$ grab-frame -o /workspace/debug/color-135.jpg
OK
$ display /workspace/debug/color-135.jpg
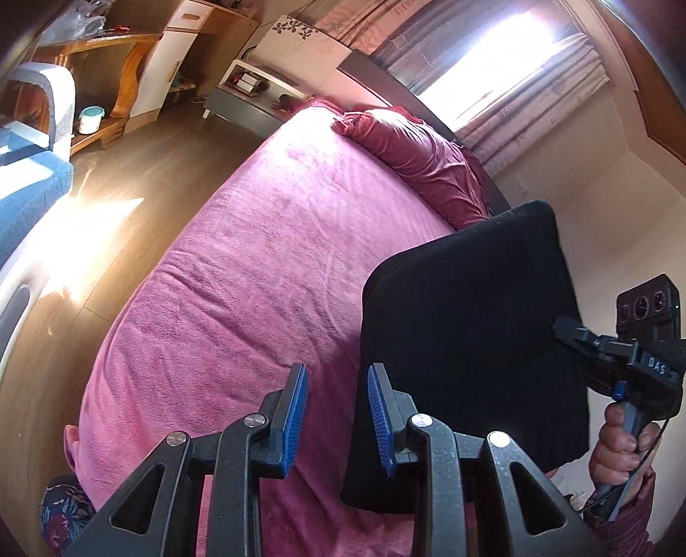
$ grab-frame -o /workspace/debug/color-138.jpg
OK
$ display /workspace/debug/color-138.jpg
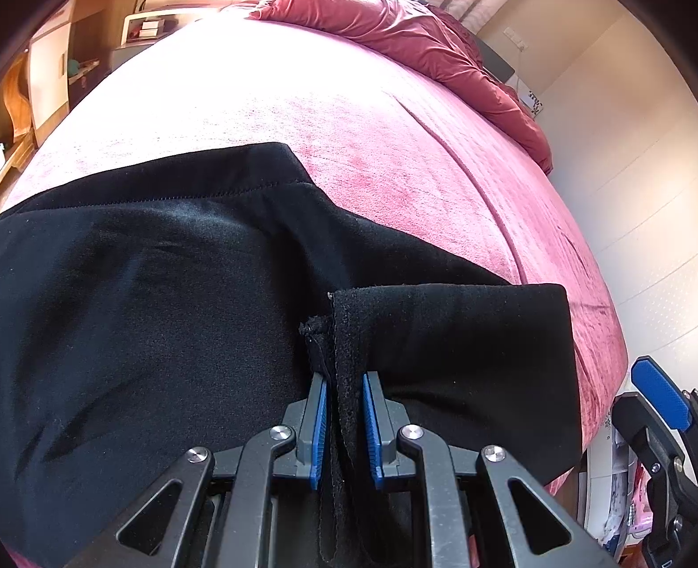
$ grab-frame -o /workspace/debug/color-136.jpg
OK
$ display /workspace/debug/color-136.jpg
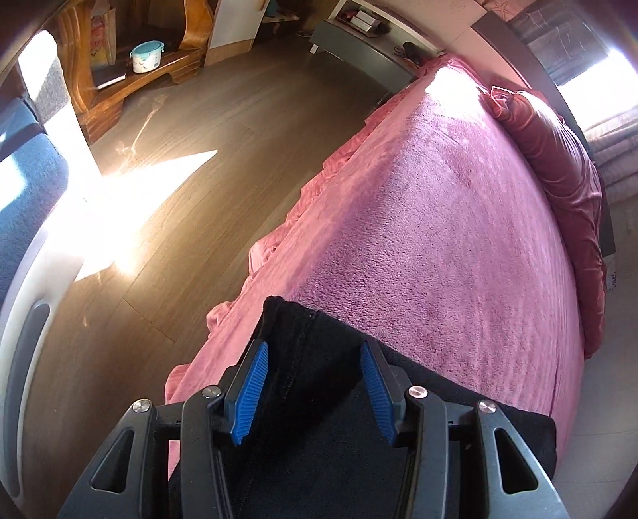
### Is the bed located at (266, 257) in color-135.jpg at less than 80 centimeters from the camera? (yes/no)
yes

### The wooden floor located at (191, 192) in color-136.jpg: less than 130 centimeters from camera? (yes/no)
yes

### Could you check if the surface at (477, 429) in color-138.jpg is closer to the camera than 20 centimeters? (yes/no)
yes

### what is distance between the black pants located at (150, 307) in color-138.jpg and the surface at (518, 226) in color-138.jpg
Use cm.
44.2

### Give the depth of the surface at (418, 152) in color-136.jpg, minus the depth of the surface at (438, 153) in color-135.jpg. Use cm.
-86.5

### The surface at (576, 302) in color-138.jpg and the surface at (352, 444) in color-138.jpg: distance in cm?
53.4

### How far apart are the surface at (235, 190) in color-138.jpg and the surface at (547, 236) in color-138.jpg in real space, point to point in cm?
57.0

